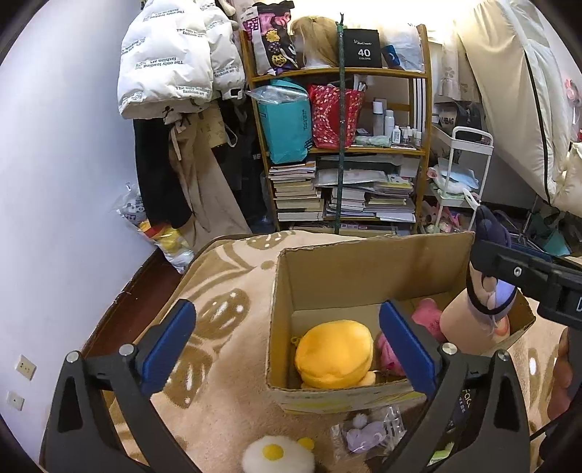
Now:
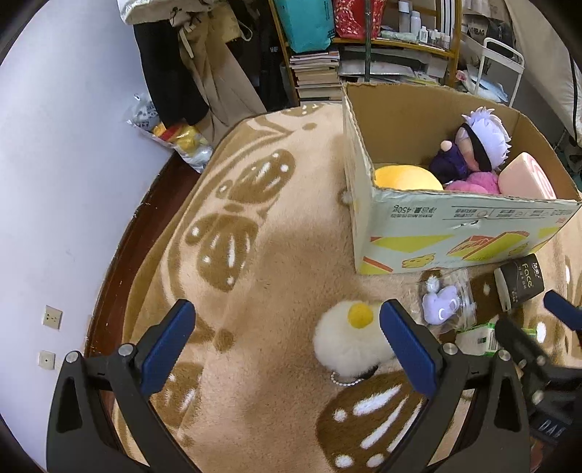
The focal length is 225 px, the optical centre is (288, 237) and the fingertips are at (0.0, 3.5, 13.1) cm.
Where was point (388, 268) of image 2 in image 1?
[311, 413]
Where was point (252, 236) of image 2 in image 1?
[207, 368]
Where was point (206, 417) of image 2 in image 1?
out of view
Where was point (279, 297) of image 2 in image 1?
[222, 422]
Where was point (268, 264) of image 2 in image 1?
[216, 395]
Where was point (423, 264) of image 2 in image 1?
[344, 410]
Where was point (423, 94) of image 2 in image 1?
[364, 248]
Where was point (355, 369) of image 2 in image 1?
out of view
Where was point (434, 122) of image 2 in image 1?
[379, 269]
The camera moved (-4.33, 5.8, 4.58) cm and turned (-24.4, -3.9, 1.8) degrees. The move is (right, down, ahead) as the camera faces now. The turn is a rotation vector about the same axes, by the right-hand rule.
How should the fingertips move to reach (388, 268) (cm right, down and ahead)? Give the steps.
Same point in image 1: (311, 413)
Lens distortion: large, but it has little effect on this depth
Without the rotation = (311, 413) rotated by (24.4, 3.9, -1.8) degrees = (324, 292)
Disparity in x = 324 - 388 = -64 px
Pixels from centre = 324 - 288 = 36 px
Depth = (focal length · move right - pixels from centre · move ahead) / disparity = (225 · (-4.33) - 36 · 4.58) / (-64) = (-974.25 - 164.88) / (-64) = -1139.13 / (-64) = 17.8 cm
Right of the camera ≈ 8.6 cm
Down from the camera ≈ 2.7 cm
From the fingertips = (right, down, depth) - fingertips = (8.6, 2.7, 17.8) - (0.0, 3.5, 13.1) = (8.6, -0.8, 4.7) cm
Between the fingers? no
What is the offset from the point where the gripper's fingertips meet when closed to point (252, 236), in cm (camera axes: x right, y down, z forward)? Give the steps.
Same point in image 1: (207, 368)
Lens distortion: too large to triangulate
Depth ≈ 24.6 cm
Right of the camera = (x - centre x) · depth / focal length = (252 - 288) · 24.6 / 225 = -3.9 cm
Down from the camera = (y - centre y) · depth / focal length = (236 - 237) · 24.6 / 225 = -0.1 cm
From the fingertips = (right, down, depth) - fingertips = (-3.9, -0.1, 24.6) - (0.0, 3.5, 13.1) = (-3.9, -3.6, 11.5) cm
Between the fingers? no
